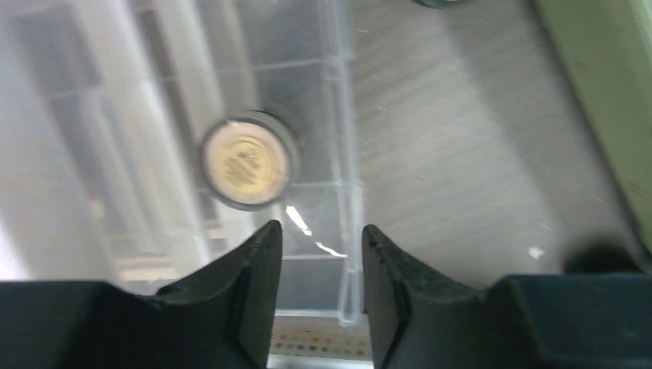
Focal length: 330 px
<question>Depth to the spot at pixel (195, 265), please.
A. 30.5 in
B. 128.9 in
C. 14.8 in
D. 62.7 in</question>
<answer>C. 14.8 in</answer>
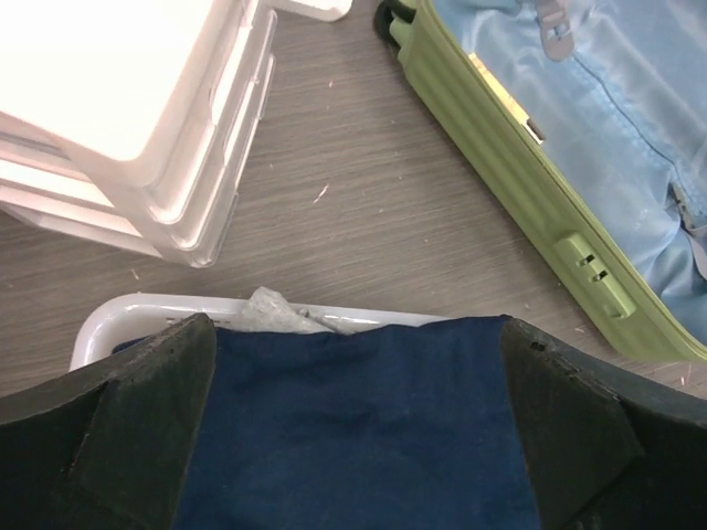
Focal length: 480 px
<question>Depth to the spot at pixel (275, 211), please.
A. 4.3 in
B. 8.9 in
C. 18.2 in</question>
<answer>C. 18.2 in</answer>
